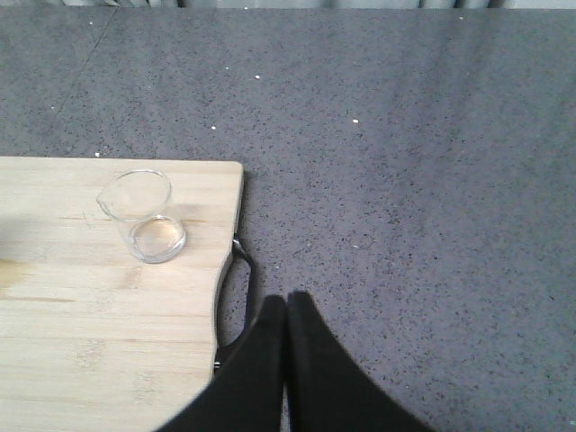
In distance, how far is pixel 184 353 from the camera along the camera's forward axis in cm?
30.0

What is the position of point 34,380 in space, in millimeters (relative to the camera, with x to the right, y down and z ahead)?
(-167, 113, 290)

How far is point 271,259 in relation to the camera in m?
0.367

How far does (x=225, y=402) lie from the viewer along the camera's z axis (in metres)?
0.068

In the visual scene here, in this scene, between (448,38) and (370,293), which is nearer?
(370,293)

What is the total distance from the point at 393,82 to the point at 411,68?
37mm

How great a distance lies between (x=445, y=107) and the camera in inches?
19.25

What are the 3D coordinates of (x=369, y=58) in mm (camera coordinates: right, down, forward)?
(97, -183, 551)

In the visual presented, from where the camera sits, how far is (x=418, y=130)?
46.6 centimetres

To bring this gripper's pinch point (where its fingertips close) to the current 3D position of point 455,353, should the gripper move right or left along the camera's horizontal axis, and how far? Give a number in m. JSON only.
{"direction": "right", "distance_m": 0.117}

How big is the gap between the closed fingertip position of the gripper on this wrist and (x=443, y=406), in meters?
0.227

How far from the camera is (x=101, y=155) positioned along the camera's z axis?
1.472ft

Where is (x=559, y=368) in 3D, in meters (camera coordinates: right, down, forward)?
(0.186, 0.113, 0.309)

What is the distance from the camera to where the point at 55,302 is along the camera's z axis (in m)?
0.325

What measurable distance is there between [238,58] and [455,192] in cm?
31.3

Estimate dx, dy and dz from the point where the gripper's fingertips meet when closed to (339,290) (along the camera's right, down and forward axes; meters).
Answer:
(0.038, 0.035, 0.231)

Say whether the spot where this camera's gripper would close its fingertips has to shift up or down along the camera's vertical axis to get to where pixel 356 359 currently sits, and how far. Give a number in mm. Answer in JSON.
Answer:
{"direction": "down", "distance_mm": 77}

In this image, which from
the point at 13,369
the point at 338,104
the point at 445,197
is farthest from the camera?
the point at 338,104

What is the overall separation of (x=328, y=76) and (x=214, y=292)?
31.5 centimetres

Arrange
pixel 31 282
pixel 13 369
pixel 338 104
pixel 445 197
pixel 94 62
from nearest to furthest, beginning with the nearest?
pixel 13 369
pixel 31 282
pixel 445 197
pixel 338 104
pixel 94 62

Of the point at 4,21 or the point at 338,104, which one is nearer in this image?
the point at 338,104

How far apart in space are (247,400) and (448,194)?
37.5 cm

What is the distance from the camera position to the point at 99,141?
1.513ft

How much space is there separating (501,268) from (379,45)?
13.28 inches

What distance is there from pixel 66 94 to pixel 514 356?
51.8cm

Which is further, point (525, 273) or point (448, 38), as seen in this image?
point (448, 38)

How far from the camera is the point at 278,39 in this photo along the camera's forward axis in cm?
58.2
